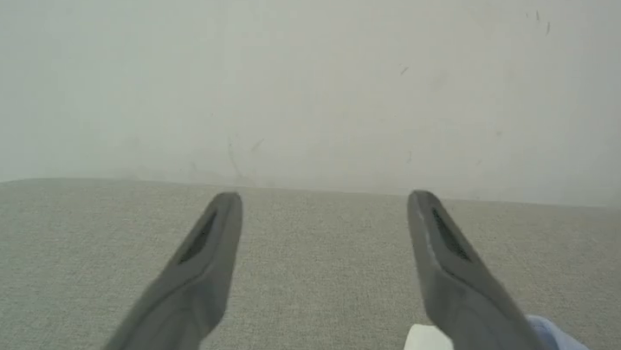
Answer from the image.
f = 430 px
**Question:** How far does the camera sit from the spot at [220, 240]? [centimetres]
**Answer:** Around 9 centimetres

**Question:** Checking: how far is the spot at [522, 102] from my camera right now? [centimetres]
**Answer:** Around 58 centimetres

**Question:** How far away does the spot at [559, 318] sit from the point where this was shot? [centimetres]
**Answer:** Around 32 centimetres

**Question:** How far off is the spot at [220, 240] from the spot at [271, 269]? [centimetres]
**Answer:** Around 29 centimetres

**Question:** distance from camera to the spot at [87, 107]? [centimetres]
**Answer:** Around 61 centimetres

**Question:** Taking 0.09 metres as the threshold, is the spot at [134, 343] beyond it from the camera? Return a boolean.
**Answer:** False

